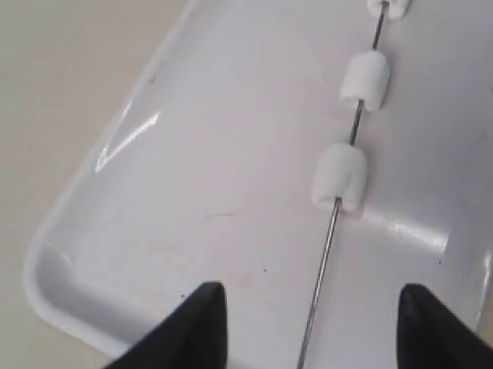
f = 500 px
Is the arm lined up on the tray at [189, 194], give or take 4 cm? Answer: No
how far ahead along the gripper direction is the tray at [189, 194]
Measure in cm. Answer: 12.0
